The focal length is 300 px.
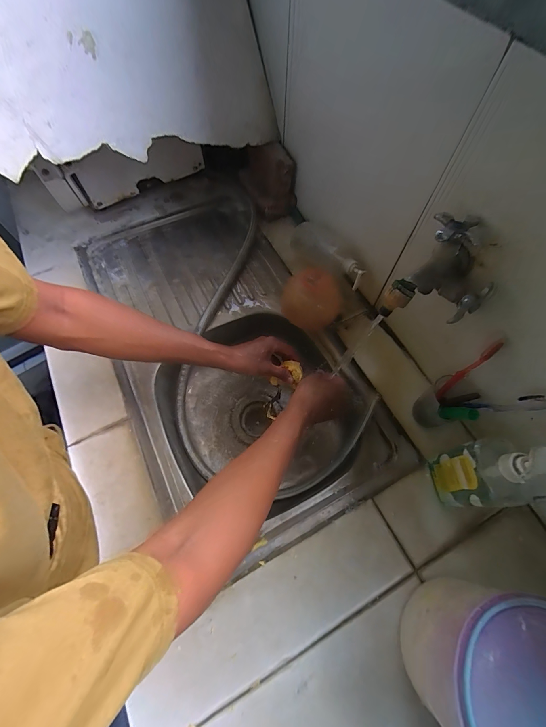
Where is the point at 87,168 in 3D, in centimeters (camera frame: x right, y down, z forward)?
(-35.0, -36.8, 57.0)

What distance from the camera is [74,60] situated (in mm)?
463

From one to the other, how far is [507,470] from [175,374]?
51.3 cm

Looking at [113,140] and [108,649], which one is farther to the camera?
[113,140]

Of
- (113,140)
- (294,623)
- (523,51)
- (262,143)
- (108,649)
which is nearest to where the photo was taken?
(108,649)

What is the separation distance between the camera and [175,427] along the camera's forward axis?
559 millimetres

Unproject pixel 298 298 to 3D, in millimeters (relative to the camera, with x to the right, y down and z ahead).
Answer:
(50, -126, 586)

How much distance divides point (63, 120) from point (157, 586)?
0.648 metres

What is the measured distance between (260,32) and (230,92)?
0.356 feet

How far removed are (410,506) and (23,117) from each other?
2.684ft

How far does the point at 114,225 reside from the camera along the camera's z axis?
0.708 metres

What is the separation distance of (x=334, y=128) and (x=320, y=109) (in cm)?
4.6

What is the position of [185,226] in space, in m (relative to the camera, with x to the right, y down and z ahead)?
(-0.205, -0.321, 0.709)

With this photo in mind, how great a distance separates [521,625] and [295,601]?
9.75 inches

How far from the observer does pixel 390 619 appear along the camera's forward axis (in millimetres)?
399

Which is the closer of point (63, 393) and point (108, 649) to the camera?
point (108, 649)

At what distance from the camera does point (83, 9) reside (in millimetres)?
451

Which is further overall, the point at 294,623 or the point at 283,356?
the point at 283,356

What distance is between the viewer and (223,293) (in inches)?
24.38

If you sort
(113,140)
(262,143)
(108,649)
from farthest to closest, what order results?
1. (262,143)
2. (113,140)
3. (108,649)

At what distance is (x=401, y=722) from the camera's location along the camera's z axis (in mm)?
354

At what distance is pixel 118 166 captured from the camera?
59.1cm

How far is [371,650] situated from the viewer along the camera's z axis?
38.2cm
